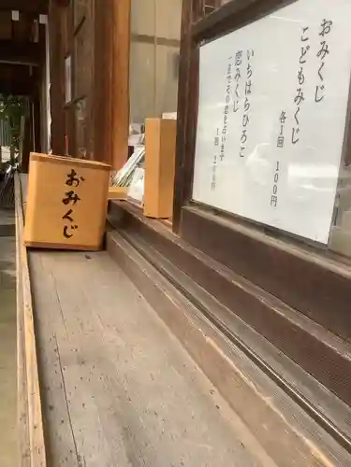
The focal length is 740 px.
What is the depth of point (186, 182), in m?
2.06
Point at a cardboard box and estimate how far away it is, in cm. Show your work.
Pixel: (159, 167)
Edges: (158, 217), (161, 119)
Span in pixels = √((161 - 158)² + (217 - 119)²) = 98 px
Real span ≈ 31.0 cm
Depth = focal length · real span / span in pixels = 740 · 31.0 / 98 = 234.1 cm
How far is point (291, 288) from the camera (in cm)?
166.1
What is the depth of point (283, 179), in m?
1.70
